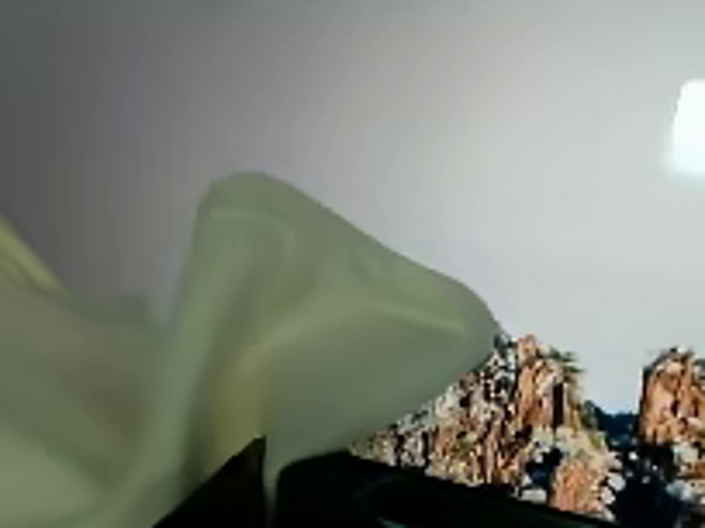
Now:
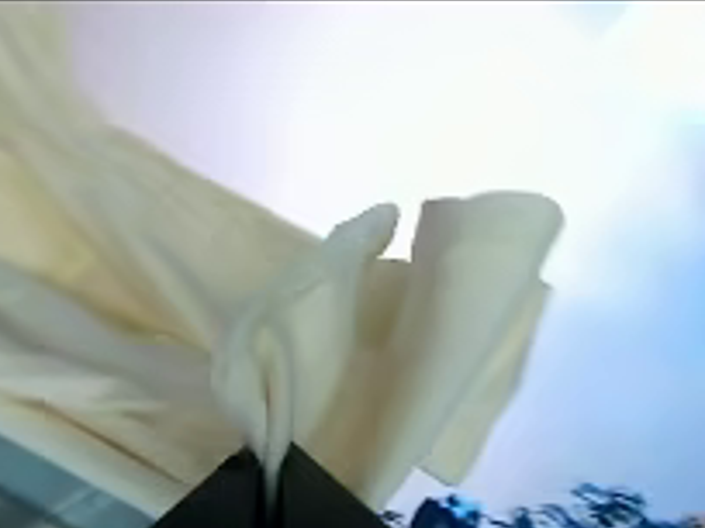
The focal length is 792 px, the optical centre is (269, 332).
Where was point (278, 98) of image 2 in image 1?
[343, 140]
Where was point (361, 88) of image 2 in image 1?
[408, 113]
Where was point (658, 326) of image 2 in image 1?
out of view
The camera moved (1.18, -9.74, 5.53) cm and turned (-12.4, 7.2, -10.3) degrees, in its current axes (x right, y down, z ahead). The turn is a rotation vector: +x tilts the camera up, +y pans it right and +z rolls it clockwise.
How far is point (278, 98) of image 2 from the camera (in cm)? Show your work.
In image 1: (343, 140)
Lens distortion: small
With the camera's turn undone = (343, 140) rotated by (12.4, -7.2, 10.3) degrees = (297, -43)
Shift in y = -43 - 98 = -141 px
Pixels from centre = -43 - 332 = -375 px
Depth = (focal length * move down - pixels from centre * move ahead) / shift = (792 * (-9.74) - (-375) * 5.53) / (-141) = (-7714.08 - (-2073.75)) / (-141) = -5640.33 / (-141) = 40.0 cm
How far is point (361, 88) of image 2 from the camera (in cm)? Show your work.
In image 1: (408, 113)
Lens distortion: small
With the camera's turn undone = (408, 113) rotated by (12.4, -7.2, 10.3) degrees = (370, -57)
Shift in y = -57 - 88 = -145 px
Pixels from centre = -57 - 332 = -389 px
Depth = (focal length * move down - pixels from centre * move ahead) / shift = (792 * (-9.74) - (-389) * 5.53) / (-145) = (-7714.08 - (-2151.17)) / (-145) = -5562.91 / (-145) = 38.4 cm
